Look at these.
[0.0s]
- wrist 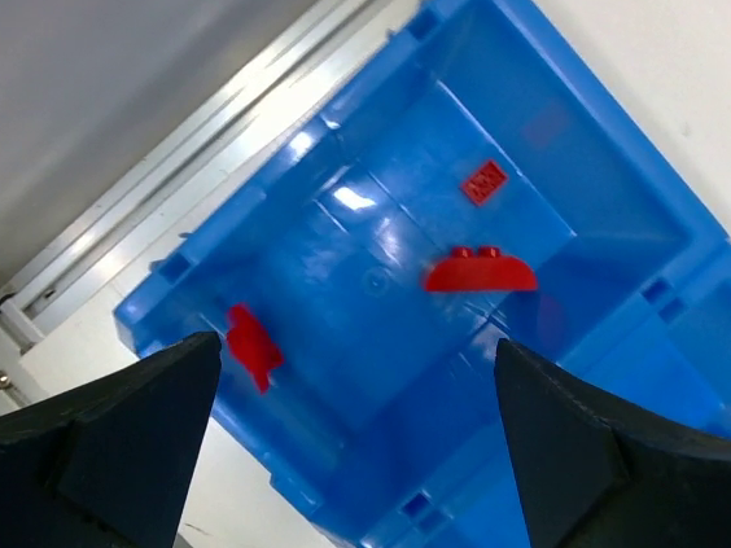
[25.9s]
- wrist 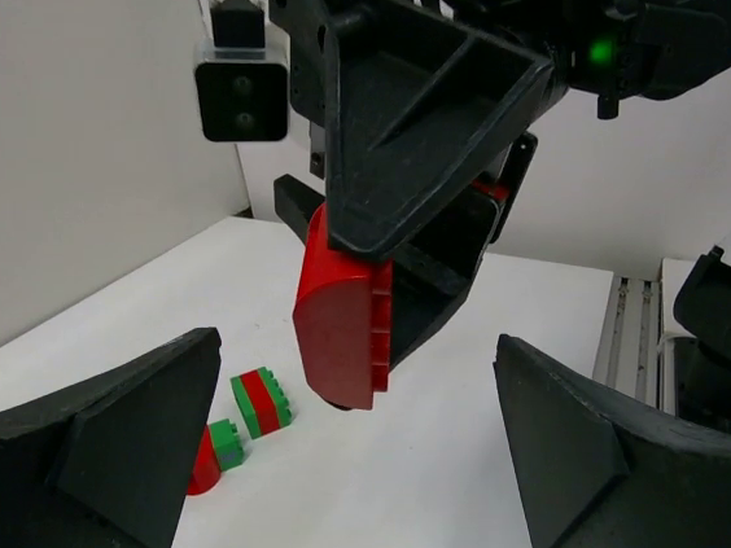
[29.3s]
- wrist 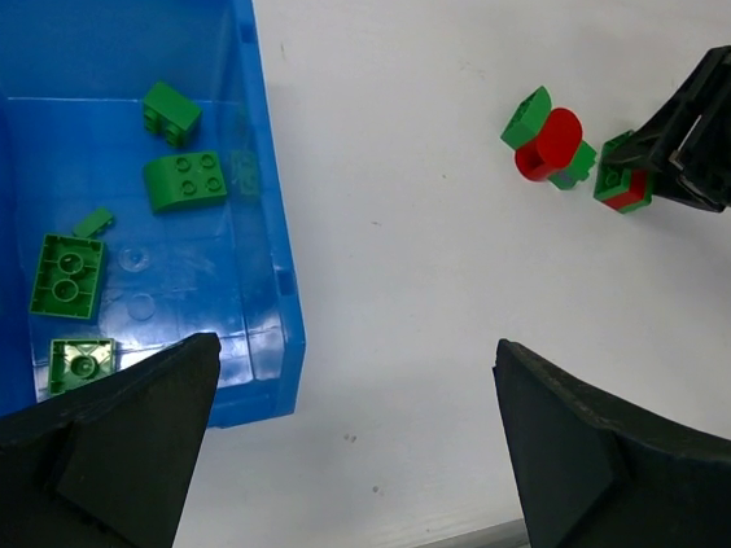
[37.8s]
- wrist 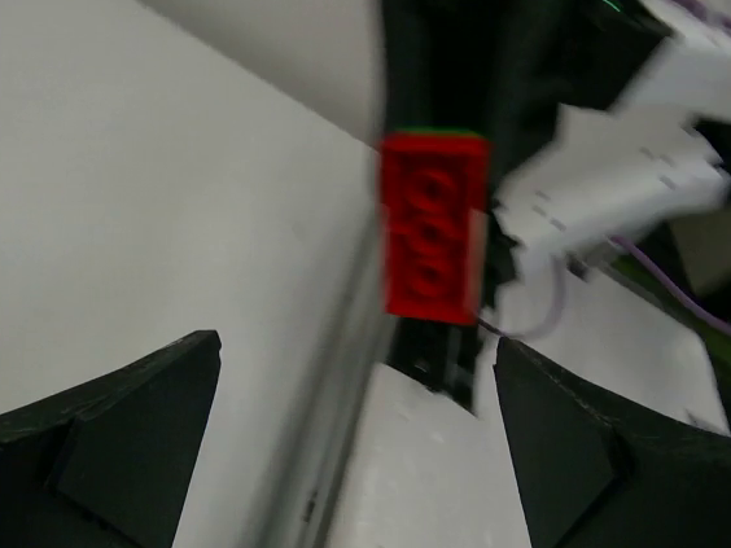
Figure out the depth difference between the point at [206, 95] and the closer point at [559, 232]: ~6.8 inches.
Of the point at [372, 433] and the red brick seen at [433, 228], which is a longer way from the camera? The point at [372, 433].
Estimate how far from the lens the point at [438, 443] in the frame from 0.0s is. ~9.1 inches.
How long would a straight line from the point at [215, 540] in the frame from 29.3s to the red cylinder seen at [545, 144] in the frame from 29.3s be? ~15.4 inches.
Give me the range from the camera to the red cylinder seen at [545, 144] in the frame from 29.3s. ~17.1 inches.
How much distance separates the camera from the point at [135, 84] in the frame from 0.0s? ~10.7 inches.
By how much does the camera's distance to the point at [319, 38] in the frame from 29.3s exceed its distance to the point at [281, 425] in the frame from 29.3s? ~3.0 inches.
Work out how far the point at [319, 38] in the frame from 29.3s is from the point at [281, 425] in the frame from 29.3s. ~11.9 inches.
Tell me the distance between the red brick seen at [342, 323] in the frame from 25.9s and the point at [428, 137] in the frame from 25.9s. ~2.1 inches.
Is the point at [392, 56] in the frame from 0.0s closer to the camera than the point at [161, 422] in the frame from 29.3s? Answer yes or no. No.
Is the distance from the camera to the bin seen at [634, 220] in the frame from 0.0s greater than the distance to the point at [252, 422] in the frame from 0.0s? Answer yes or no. No.
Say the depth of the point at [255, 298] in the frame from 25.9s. ~28.2 inches.
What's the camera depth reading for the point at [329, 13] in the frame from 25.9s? ~6.1 inches.
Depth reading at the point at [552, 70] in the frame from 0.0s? ~7.8 inches.
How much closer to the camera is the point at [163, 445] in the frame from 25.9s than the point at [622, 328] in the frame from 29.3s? 13.7 inches.
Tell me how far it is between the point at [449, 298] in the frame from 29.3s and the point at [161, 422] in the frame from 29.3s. ~12.4 inches.
